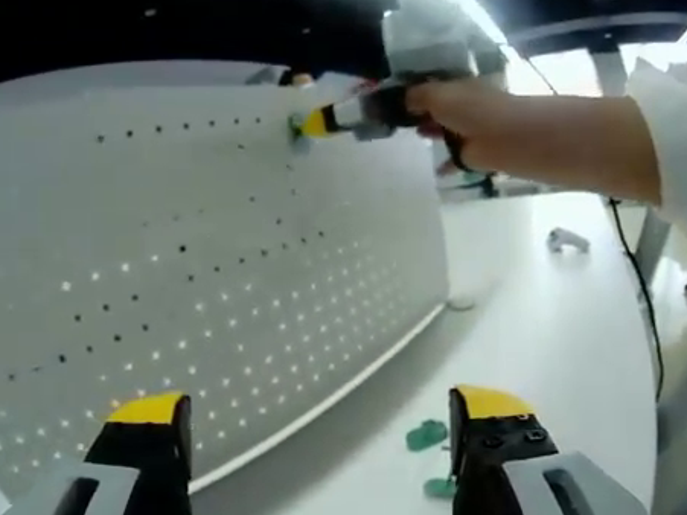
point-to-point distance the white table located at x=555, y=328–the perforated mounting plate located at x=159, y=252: 51.6 cm
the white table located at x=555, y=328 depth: 40.9 cm
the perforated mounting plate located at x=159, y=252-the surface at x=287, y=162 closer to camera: the perforated mounting plate located at x=159, y=252
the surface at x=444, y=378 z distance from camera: 38.1 cm
